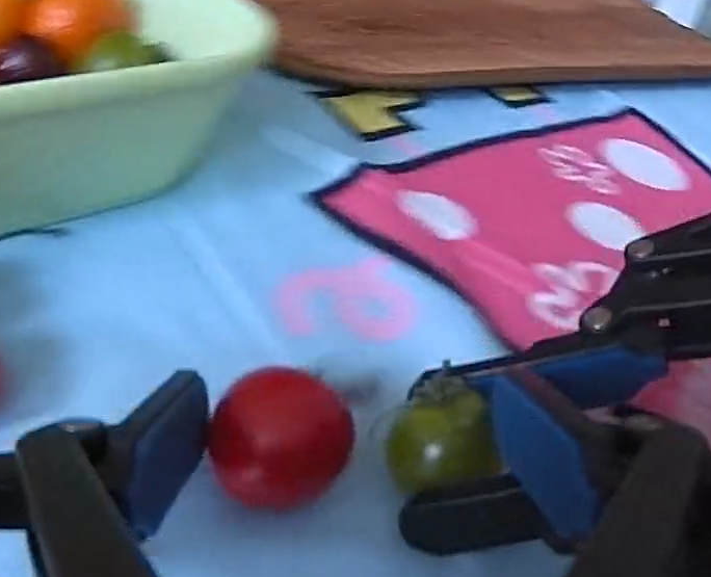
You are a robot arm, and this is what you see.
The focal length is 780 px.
From where this photo was taken, how far away is the spot at pixel x=141, y=277, in meters? A rough figure will do. 0.21
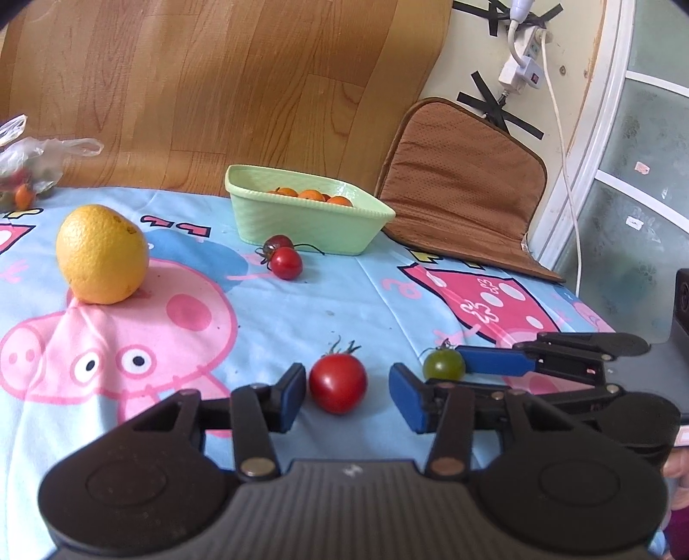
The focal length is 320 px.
From where this photo was taken, how far away is the spot at pixel x=191, y=337, in meters? A rough figure will do. 0.17
